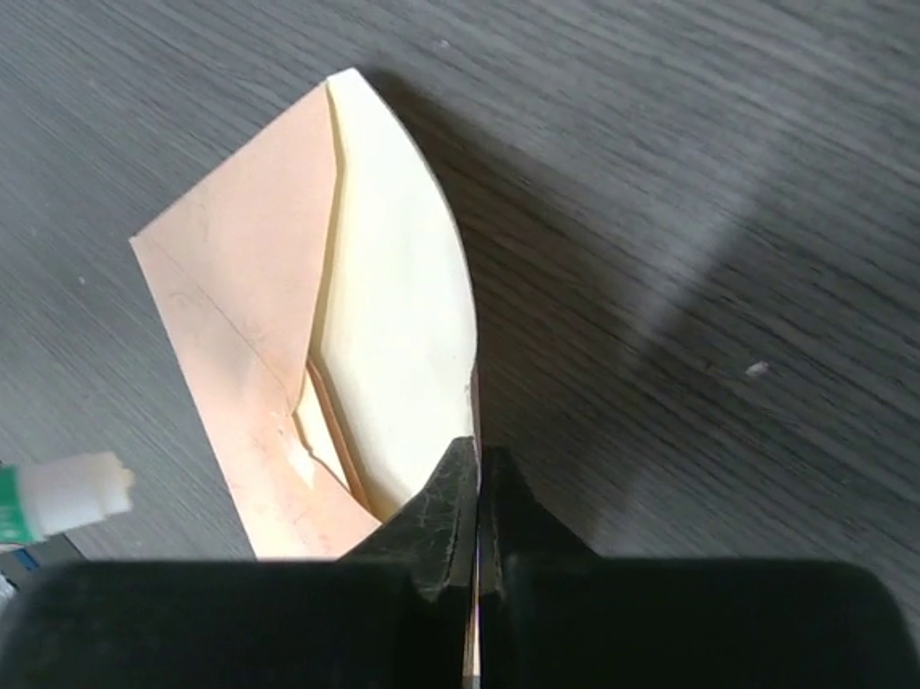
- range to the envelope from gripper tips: 6.9 centimeters
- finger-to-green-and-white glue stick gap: 10.5 centimeters
